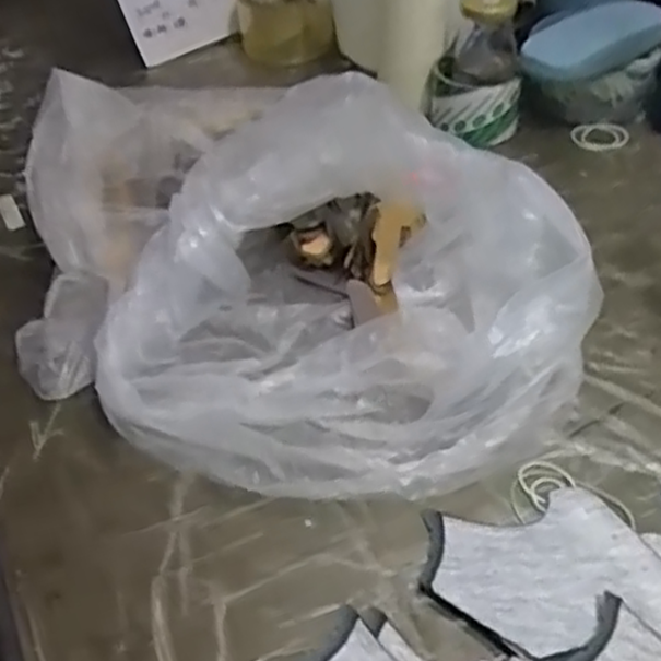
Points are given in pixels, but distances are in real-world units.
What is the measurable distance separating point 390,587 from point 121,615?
0.141 metres

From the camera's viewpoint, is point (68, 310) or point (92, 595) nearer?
point (92, 595)

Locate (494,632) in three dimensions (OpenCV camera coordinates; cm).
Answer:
(8.1, 15.0, 41.9)

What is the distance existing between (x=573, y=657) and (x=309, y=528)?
153 millimetres

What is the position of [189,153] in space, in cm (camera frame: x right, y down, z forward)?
(-10.5, -13.2, 61.4)

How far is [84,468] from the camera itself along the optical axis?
50.8 centimetres

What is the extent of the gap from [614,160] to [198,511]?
47.9cm

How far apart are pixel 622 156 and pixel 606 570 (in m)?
0.418

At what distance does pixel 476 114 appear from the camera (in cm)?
72.8

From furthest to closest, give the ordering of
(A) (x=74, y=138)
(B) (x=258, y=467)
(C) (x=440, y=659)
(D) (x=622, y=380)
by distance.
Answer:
1. (A) (x=74, y=138)
2. (D) (x=622, y=380)
3. (B) (x=258, y=467)
4. (C) (x=440, y=659)

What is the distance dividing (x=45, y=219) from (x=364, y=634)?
1.146 feet

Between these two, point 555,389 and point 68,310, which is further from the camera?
point 68,310

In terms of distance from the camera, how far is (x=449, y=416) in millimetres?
501

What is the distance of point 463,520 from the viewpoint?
1.551 feet

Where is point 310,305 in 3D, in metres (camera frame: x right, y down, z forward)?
(-0.014, -0.018, 0.579)

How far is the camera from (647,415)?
0.520m

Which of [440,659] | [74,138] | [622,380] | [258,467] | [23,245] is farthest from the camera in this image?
[23,245]

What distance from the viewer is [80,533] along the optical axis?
475 mm

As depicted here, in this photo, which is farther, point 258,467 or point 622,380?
point 622,380

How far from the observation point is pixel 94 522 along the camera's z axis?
1.572 ft

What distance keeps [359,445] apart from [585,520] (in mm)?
136

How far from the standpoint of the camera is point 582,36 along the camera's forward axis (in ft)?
2.353

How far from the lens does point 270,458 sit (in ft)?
1.623
